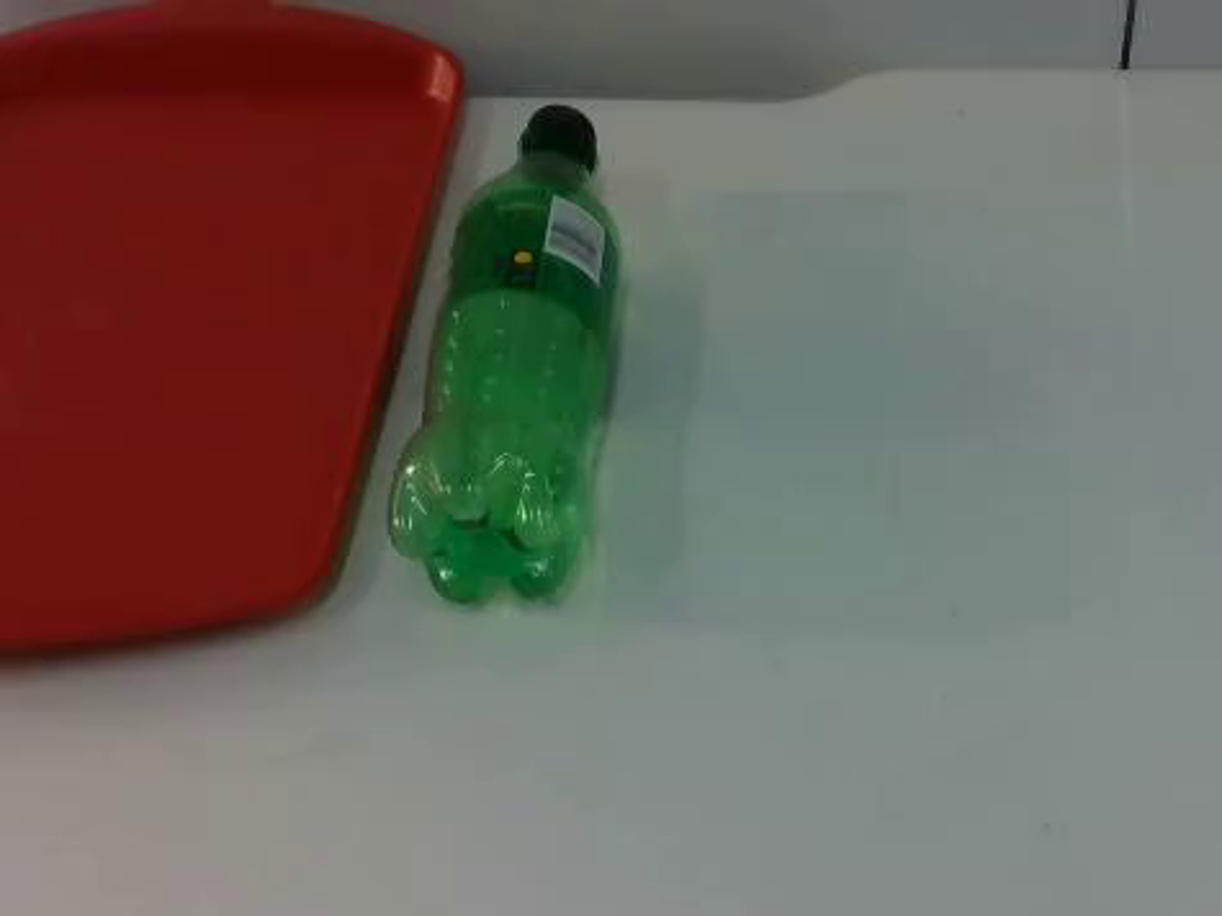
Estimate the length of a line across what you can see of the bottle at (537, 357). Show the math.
True span ≈ 5.8 cm
Edges: (434, 344), (608, 366)
Span in pixels = √((608 - 434)² + (366 - 344)²) = 175 px
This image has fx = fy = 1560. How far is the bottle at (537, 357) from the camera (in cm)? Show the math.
Distance = focal length × true span / span in pixels = 1560 × 5.8 / 175 = 51.7 cm
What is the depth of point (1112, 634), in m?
0.50
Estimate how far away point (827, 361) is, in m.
0.59
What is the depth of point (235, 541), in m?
0.54
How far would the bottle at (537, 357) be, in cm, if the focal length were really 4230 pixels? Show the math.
Distance = focal length × true span / span in pixels = 4230 × 5.8 / 175 = 140.2 cm
